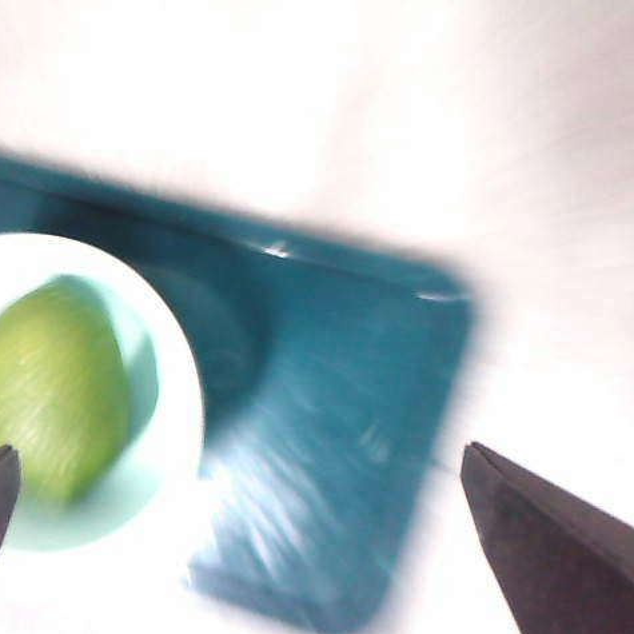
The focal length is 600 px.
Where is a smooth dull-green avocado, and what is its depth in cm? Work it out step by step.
Location: (52, 383)
Endpoints: (48, 283), (59, 502)
Apparent span = sqrt((59 - 48)**2 + (502 - 283)**2) = 219 px
Actual span ~ 7.8 cm
Depth = focal length * actual span / apparent span = 600 * 7.8 / 219 = 21.4 cm
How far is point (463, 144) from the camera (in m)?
0.231
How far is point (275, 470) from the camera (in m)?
0.245
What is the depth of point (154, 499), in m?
0.206
